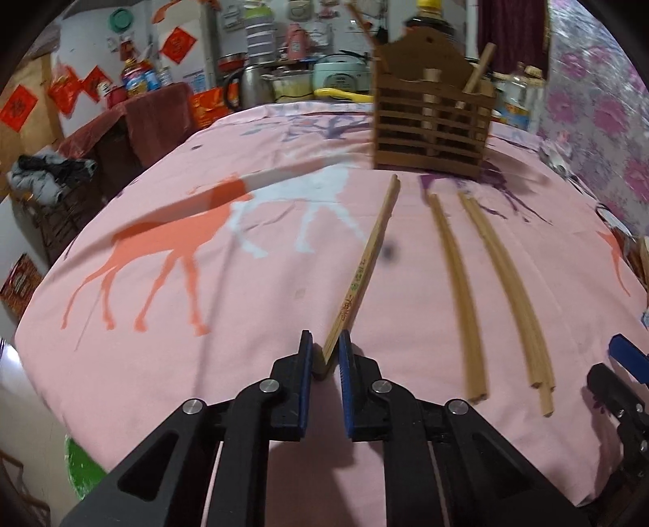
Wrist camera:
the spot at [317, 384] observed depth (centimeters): 11
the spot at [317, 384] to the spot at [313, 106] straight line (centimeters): 63
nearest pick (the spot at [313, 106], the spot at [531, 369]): spot at [531, 369]
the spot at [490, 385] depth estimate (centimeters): 10
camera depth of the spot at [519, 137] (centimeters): 48
